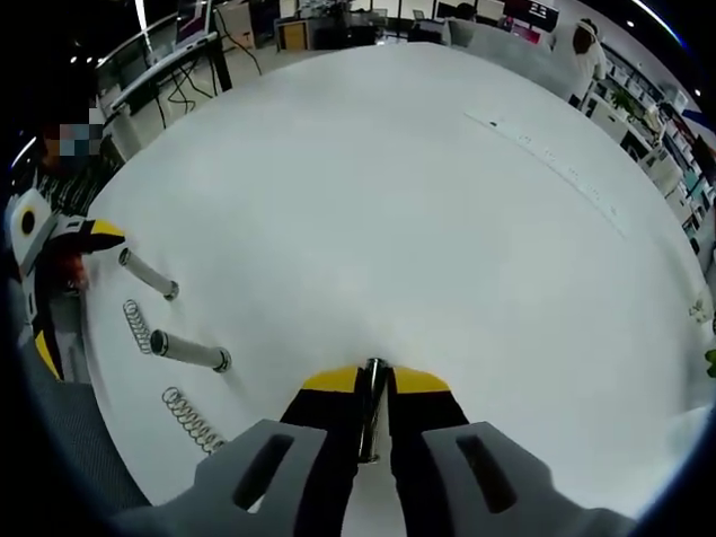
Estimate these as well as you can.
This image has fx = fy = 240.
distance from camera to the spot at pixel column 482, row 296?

14.2 cm.

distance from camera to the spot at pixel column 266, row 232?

17.2 cm.

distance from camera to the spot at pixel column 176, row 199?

20.3 cm.

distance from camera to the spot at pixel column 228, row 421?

10.9 cm.

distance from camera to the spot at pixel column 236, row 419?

11.0 cm.

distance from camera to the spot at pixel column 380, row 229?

16.9 cm.

